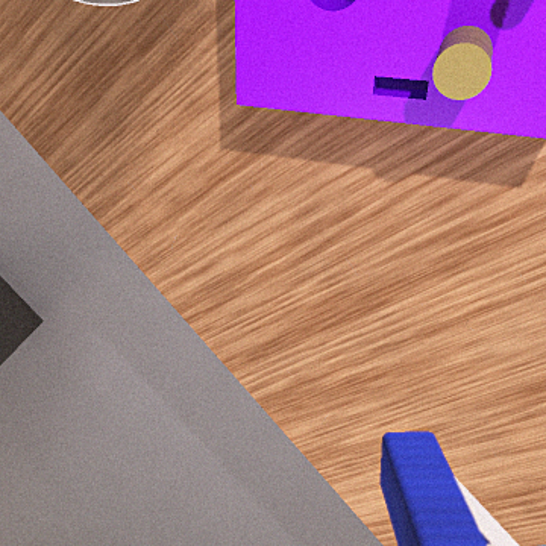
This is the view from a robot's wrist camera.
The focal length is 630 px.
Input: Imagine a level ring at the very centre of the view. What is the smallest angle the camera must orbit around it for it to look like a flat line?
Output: Roughly 53°.
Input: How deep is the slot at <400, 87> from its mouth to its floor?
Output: Roughly 1.6 cm.
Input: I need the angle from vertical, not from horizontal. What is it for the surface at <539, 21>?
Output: Roughly 90°.
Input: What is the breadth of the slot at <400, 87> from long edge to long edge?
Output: Roughly 0.9 cm.
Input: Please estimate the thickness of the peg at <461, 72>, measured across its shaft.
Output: Roughly 2.4 cm.
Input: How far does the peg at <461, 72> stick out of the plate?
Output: Roughly 3.4 cm.
